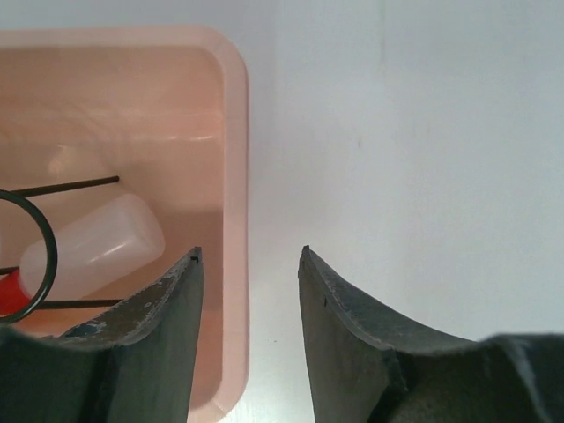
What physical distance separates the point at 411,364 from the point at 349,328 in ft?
0.098

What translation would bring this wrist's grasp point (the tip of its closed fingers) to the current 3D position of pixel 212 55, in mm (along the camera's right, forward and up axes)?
(-27, 61, 104)

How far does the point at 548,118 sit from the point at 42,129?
0.456 metres

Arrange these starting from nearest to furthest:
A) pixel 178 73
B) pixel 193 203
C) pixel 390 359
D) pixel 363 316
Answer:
pixel 390 359
pixel 363 316
pixel 178 73
pixel 193 203

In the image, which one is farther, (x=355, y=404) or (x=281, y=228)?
(x=281, y=228)

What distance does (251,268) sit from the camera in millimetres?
339

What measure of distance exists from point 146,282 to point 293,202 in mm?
151

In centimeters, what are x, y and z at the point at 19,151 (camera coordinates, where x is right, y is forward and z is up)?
(-24.5, 33.6, 5.6)

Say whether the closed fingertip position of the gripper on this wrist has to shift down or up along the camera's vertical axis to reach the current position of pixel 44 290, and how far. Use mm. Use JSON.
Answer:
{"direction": "down", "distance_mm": 29}

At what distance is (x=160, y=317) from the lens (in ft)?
0.261

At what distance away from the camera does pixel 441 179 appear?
1.136 feet

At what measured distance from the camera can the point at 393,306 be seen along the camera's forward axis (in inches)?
13.41

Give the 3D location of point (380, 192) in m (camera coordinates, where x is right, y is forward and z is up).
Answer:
(0.086, 0.344, 0.017)

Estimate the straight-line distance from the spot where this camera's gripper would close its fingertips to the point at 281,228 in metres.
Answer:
0.192

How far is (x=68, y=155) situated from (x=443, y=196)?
1.122ft

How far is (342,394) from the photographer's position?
7.8cm

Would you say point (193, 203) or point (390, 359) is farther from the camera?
point (193, 203)

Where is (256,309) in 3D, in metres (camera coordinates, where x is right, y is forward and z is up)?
(-0.023, 0.337, -0.087)

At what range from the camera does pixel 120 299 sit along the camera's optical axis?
33.2cm

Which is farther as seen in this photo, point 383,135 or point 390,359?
point 383,135

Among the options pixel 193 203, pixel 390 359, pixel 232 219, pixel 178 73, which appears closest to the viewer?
pixel 390 359

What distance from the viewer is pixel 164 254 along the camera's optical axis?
1.106ft

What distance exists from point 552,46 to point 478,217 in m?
0.167

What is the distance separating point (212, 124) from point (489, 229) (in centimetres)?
25.9

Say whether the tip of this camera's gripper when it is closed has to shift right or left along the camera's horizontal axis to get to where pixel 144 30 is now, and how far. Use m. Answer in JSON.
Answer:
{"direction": "left", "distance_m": 0.064}

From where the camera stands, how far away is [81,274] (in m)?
0.302

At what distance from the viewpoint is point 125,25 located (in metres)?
0.343
